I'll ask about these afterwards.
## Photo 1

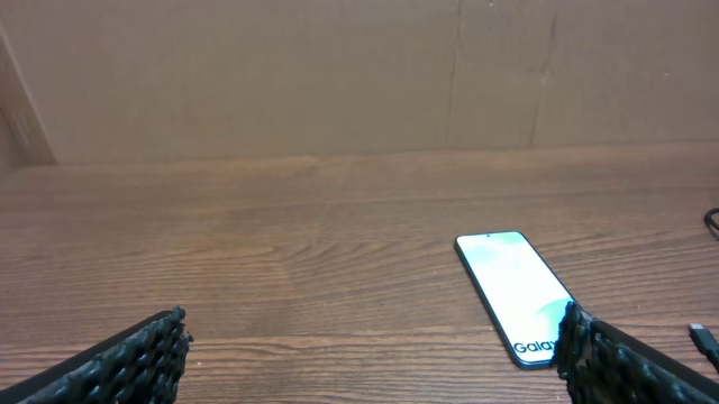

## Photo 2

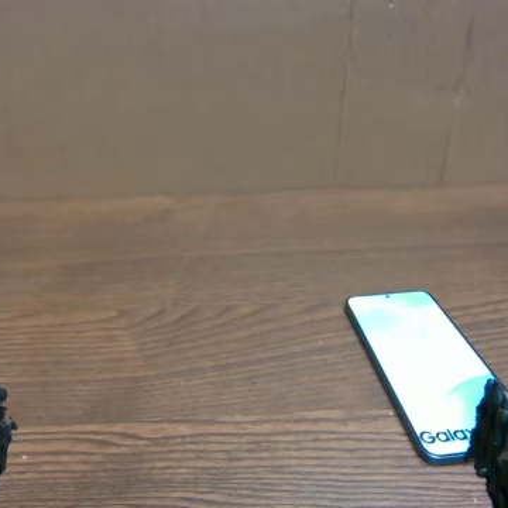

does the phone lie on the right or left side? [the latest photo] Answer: Right
